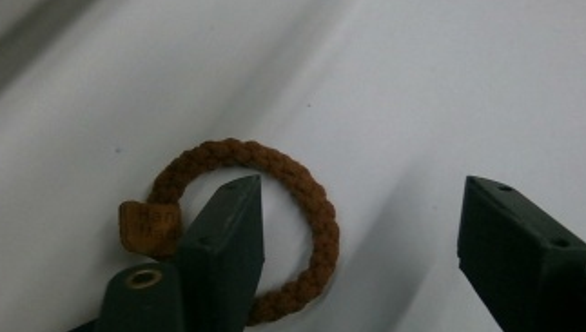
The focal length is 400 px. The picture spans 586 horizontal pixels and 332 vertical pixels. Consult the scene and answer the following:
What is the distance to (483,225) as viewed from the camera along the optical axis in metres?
0.084

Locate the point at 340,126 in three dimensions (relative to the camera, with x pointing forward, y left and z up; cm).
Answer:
(13.3, -1.6, 1.3)

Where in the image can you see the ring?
(307, 187)

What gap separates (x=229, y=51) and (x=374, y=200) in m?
0.071

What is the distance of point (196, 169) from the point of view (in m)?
0.124

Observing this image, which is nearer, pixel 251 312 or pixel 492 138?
pixel 251 312

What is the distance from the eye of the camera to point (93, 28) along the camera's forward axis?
0.458ft

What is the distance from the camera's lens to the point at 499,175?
131 mm

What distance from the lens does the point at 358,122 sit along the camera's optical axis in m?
0.134

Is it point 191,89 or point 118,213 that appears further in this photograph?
point 191,89

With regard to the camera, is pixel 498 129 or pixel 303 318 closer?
pixel 303 318

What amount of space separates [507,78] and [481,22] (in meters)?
0.026

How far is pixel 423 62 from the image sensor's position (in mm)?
143

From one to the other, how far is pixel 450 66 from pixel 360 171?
0.056 meters

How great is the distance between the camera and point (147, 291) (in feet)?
0.205

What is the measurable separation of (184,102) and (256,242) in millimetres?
63

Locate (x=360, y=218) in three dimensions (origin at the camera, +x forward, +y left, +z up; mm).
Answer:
(124, -22, -17)

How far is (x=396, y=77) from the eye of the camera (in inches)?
5.54
